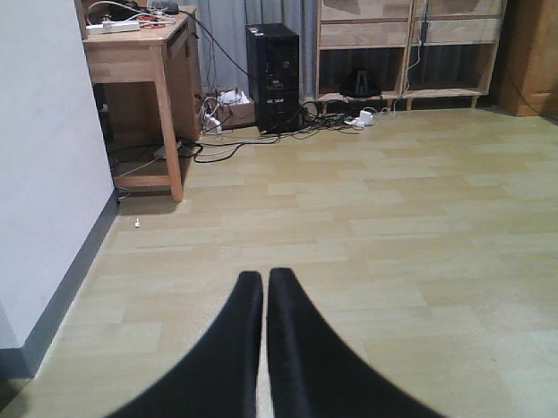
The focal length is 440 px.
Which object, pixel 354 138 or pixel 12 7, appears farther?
pixel 354 138

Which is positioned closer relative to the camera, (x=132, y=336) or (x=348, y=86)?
(x=132, y=336)

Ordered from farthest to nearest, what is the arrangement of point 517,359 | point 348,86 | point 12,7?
point 348,86
point 517,359
point 12,7

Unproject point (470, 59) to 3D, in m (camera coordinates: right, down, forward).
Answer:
(1.390, -1.088, 3.233)

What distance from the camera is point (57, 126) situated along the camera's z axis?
1385mm

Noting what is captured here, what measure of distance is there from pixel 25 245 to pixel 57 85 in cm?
53.9

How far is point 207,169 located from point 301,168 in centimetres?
50.4

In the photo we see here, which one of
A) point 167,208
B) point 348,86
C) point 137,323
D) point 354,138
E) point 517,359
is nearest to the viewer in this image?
point 517,359

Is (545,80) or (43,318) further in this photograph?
(545,80)

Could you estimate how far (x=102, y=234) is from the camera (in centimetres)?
175.7

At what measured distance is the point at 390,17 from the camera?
2777mm

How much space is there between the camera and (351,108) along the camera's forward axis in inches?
121.83

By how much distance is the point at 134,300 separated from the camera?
1.466m

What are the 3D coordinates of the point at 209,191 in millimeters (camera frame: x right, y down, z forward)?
(-339, -86, 2129)

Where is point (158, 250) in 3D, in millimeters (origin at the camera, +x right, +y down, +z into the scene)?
(-465, 160, 1709)

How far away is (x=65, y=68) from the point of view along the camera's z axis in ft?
4.789

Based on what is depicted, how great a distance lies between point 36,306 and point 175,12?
172.4cm

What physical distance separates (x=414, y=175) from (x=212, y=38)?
1.776 m

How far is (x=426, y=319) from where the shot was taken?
54.08 inches

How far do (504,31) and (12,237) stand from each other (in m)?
3.139

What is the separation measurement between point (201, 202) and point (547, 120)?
7.646ft

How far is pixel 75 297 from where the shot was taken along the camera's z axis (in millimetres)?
1480

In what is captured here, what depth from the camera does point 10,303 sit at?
1109 mm
